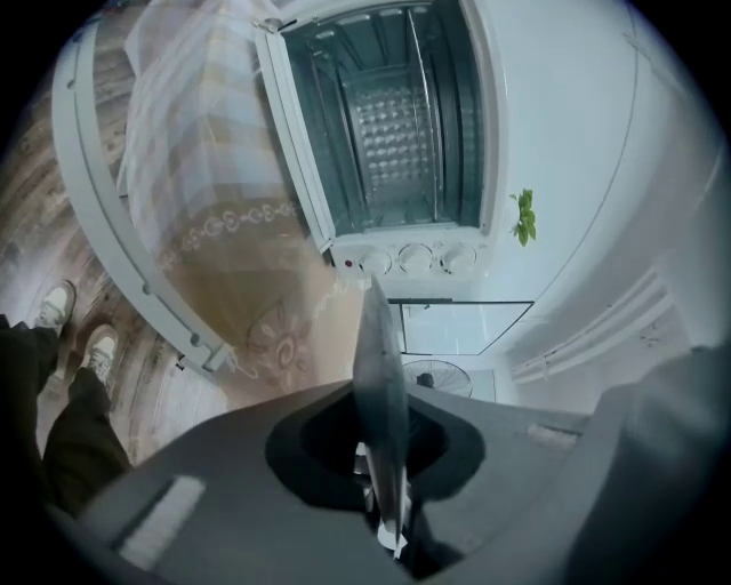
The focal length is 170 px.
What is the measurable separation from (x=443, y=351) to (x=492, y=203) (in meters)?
1.865

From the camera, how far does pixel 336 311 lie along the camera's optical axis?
0.336 m

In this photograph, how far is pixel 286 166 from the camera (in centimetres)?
17.7

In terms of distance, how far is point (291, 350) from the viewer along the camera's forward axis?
20.6cm

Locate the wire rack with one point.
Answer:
[419, 115]

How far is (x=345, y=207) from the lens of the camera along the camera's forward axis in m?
0.263

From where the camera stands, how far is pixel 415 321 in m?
1.227

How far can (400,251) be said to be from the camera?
0.241 m

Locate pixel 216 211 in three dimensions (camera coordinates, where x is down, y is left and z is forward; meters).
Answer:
(-0.068, 0.123, 0.107)

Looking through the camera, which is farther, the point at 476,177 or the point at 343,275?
the point at 343,275

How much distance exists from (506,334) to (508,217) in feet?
7.904

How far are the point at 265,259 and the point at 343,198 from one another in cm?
16.2

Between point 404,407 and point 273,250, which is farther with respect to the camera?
point 273,250

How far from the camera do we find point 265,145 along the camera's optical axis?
0.456ft

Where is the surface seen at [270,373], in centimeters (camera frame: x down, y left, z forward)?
(8.7, 10.6, 16.7)

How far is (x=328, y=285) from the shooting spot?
30.5 centimetres

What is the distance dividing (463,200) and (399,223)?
0.101 meters

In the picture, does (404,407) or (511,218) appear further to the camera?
(511,218)
